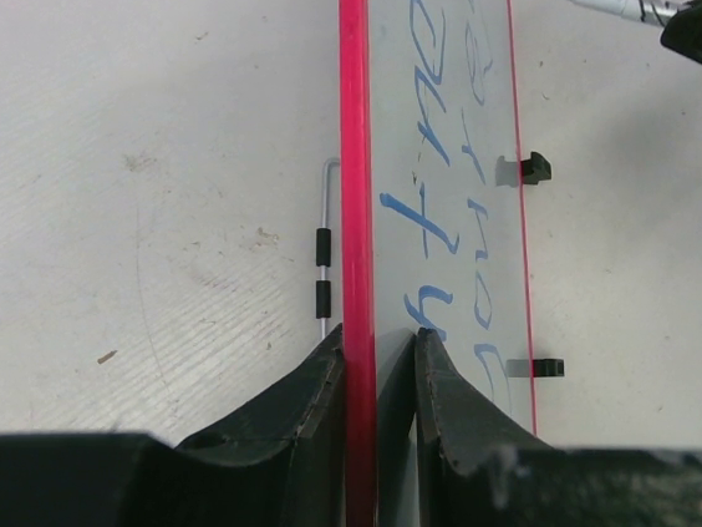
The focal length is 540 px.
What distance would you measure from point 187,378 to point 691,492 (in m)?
0.360

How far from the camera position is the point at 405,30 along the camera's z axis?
16.6 centimetres

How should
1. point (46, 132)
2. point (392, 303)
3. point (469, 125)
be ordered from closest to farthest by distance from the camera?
point (392, 303), point (469, 125), point (46, 132)

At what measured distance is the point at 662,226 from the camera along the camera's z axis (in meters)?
0.433

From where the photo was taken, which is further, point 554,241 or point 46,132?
point 554,241

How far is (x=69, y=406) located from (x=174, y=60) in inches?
9.49

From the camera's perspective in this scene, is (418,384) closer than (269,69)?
Yes

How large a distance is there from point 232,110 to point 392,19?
0.849ft

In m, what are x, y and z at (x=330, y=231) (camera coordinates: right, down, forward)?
(-0.013, -0.023, 0.389)

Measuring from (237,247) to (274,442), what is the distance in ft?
1.042

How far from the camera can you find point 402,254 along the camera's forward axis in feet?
0.482

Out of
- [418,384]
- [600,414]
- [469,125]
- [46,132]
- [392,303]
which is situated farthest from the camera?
[600,414]

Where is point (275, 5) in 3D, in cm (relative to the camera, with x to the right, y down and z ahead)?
(-5.5, -19.2, 41.1)

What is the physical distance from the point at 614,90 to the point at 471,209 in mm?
301

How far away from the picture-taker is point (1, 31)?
0.379 metres

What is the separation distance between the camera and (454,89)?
225 millimetres

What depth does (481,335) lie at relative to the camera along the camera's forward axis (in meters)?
0.237

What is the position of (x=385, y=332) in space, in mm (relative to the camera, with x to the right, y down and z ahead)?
(8, 16, 127)

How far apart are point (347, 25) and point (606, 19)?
0.425m

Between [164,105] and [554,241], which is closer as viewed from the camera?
[164,105]

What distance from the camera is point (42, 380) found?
34.9cm

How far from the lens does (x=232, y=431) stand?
7.9 centimetres

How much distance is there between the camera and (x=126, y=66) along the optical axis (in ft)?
1.271
